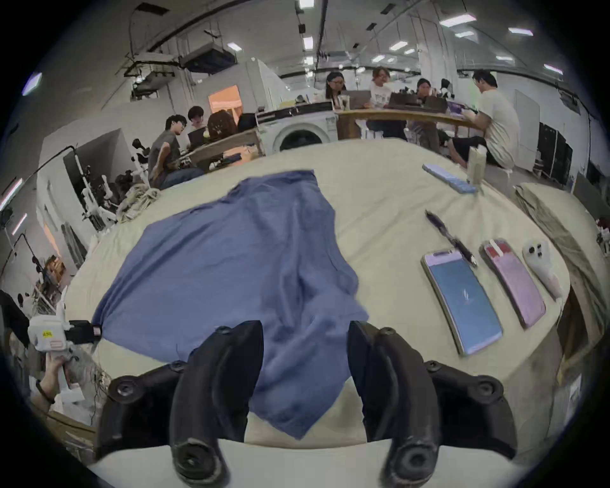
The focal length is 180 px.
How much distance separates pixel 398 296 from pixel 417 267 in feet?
0.188

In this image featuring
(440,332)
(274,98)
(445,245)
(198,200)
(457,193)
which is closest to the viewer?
(440,332)

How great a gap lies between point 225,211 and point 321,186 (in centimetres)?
25.9

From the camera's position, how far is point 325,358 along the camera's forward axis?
0.156m

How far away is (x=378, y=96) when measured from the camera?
1232 mm

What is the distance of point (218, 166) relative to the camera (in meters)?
1.867

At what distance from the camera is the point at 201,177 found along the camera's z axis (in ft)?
3.148

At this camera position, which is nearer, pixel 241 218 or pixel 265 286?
pixel 265 286

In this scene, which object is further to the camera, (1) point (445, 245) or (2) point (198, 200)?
(2) point (198, 200)

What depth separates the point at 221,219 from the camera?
0.409 m

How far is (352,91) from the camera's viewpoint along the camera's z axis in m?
1.195

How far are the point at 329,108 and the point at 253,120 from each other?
2.136 ft

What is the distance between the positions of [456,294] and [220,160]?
236.8 centimetres

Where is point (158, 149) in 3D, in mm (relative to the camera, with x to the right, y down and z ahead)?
(-1442, -935, 1230)

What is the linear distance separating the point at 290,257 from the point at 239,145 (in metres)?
1.574

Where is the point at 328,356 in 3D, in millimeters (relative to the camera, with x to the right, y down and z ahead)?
(24, 112, 158)

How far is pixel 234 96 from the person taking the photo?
427.5 cm

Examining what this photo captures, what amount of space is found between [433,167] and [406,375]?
647 mm

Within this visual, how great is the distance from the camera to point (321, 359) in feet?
0.510

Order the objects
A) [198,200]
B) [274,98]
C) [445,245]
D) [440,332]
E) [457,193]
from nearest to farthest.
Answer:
[440,332] < [445,245] < [457,193] < [198,200] < [274,98]

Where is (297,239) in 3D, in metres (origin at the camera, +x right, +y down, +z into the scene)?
(-0.012, -0.008, 0.290)

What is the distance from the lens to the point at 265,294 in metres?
0.226

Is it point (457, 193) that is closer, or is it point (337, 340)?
point (337, 340)
